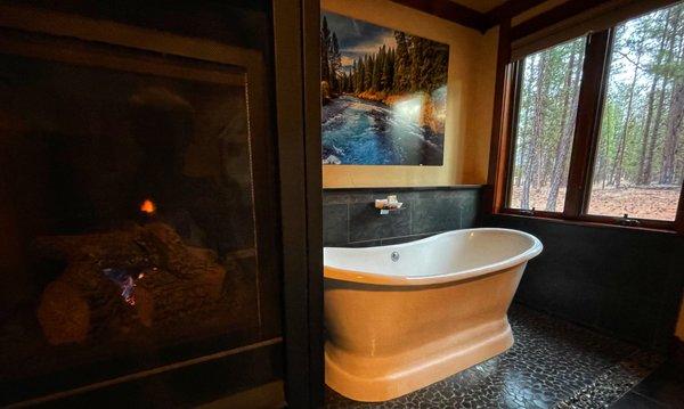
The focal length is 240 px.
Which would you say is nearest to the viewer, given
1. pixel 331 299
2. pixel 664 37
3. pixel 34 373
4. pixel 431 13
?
pixel 34 373

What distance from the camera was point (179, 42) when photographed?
60 cm

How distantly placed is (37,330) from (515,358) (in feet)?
6.62

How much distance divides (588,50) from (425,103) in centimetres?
108

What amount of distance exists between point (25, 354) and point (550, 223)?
269 centimetres

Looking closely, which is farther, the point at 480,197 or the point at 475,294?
the point at 480,197

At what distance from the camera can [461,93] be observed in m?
2.24

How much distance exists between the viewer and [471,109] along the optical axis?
2322 mm

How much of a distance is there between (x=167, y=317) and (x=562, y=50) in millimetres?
2872

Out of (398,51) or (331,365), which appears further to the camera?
(398,51)

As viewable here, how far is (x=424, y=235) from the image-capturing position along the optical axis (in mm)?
2055

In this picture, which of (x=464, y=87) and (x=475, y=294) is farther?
(x=464, y=87)

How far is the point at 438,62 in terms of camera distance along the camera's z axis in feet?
6.75

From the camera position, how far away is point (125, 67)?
583mm

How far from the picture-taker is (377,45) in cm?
178

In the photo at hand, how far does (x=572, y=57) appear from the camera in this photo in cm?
178

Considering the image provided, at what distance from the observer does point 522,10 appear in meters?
1.95

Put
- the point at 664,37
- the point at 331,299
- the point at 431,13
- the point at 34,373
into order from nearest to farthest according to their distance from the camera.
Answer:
the point at 34,373 → the point at 331,299 → the point at 664,37 → the point at 431,13

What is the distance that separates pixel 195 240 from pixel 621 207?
2470 millimetres

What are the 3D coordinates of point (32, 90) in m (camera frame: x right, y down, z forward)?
(-0.68, -0.25, 0.53)

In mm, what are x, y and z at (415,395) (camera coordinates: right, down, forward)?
(355, 924, 1170)

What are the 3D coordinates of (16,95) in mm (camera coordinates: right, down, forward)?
(-707, -238, 526)

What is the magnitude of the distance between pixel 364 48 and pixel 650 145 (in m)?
1.91
